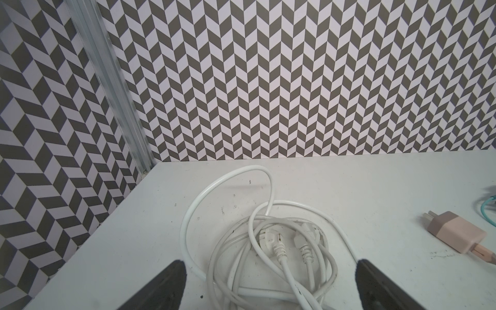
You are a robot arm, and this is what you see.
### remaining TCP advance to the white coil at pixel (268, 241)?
About 10.2 cm

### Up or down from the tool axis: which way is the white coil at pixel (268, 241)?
Down

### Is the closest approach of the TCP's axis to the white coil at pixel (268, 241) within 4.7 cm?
Nope

